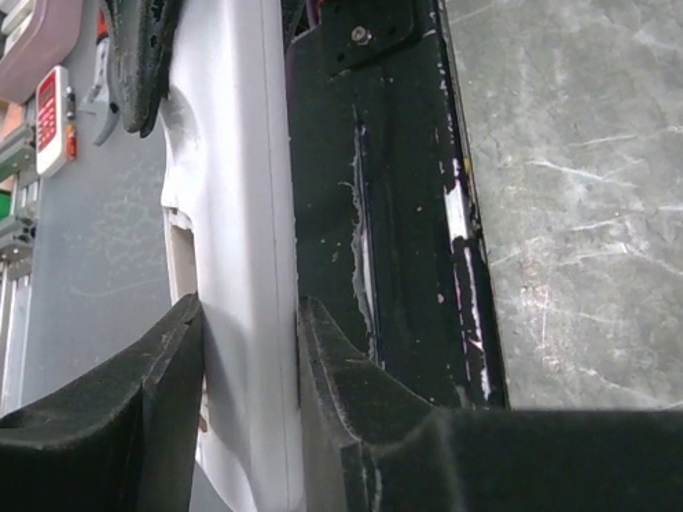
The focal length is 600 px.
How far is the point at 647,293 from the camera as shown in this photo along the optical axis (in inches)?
10.88

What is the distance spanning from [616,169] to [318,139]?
7.33 inches

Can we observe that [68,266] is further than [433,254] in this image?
Yes

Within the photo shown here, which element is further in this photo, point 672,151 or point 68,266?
point 68,266

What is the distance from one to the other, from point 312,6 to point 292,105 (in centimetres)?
7.7

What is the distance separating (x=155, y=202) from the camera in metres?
0.509

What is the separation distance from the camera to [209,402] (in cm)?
13.8

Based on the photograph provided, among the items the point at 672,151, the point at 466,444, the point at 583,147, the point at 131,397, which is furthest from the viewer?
the point at 583,147

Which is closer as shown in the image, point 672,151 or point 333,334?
point 333,334

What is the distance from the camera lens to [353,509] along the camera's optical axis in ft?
0.170

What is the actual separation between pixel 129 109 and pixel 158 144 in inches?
16.38

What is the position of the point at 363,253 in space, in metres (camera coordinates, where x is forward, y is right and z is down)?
(0.366, 0.012, -0.002)

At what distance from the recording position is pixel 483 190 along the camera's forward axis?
0.332m

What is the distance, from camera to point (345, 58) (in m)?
0.400

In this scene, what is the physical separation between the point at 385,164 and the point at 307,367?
0.286 metres

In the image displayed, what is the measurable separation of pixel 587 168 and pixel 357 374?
0.804ft

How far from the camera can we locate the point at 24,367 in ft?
1.962

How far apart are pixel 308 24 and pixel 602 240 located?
10.36 inches

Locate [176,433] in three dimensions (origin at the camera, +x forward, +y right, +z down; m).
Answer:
(0.098, -0.028, 0.030)

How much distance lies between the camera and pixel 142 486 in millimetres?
73

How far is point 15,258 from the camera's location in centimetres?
65.3

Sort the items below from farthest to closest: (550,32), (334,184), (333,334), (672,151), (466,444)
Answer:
(334,184)
(550,32)
(672,151)
(333,334)
(466,444)

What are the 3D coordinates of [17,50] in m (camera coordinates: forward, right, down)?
(0.651, -0.380, -0.242)
